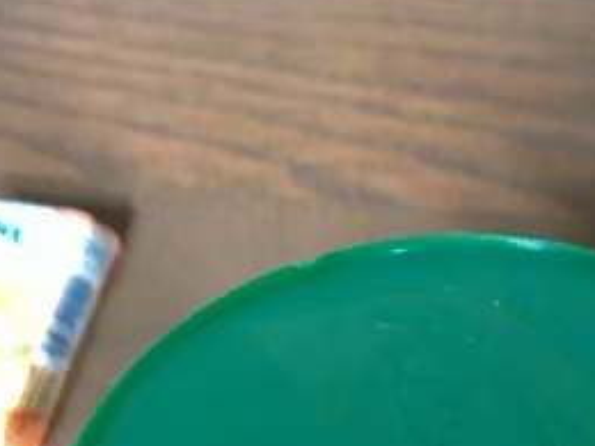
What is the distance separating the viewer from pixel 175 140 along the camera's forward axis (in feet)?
0.941

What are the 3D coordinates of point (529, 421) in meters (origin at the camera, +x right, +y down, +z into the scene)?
(0.019, 0.016, 0.059)

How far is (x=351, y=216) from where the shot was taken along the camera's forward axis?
0.255m

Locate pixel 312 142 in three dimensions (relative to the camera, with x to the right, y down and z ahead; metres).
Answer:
(0.006, -0.029, 0.270)

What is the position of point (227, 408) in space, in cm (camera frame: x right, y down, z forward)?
(-0.5, 1.5, 6.5)

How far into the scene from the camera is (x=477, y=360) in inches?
2.48

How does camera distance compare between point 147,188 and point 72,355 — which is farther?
point 147,188

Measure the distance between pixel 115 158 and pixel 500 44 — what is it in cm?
14.7

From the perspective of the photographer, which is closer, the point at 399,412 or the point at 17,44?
the point at 399,412

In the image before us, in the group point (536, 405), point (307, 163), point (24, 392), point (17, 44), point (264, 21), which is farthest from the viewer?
point (17, 44)

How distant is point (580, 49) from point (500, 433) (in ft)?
0.749

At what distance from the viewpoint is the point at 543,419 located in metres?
0.059

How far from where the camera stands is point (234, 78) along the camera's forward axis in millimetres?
291

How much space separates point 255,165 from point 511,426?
220 millimetres

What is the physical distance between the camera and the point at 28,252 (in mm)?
250

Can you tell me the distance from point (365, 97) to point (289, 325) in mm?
212

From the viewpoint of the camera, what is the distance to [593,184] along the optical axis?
0.234 meters

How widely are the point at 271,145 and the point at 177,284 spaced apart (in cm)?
5.8

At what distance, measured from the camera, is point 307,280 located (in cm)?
7.1

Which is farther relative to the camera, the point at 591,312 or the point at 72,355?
the point at 72,355

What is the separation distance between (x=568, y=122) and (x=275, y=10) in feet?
0.410

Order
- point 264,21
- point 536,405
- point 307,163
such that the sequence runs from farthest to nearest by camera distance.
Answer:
point 264,21 → point 307,163 → point 536,405

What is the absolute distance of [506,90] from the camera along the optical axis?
0.256 meters
